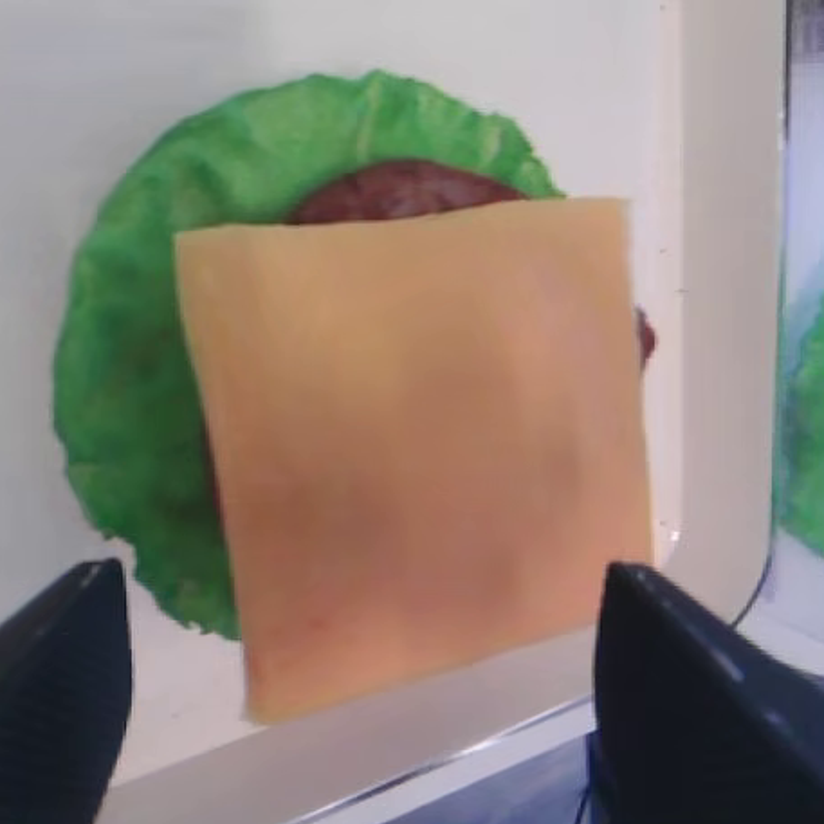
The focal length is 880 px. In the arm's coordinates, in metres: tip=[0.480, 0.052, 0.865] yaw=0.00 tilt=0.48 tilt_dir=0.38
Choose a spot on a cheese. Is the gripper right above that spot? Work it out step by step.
Cheese: at (419, 383)
Where the gripper would land: (275, 519)
Offset right in the image ~ 0.027 m
Offset up in the image ~ 0.021 m
Image right, in the arm's axes = (cos(yaw), sin(yaw)) = (cos(0.00), sin(0.00)) = (1.000, 0.000)
Image up, in the arm's axes = (-sin(yaw), cos(yaw)) = (0.000, 1.000)
Move = offset right * image right + offset up * image up = 0.027 * (1.000, 0.000) + 0.021 * (0.000, 1.000) = (0.027, 0.021) m
Target = tip + move = (0.480, 0.052) + (0.027, 0.021) = (0.507, 0.073) m
Length of the move = sqrt(0.027**2 + 0.021**2) = 0.034 m
Lined up (within 0.02 m)? 0.034 >= 0.02, so no
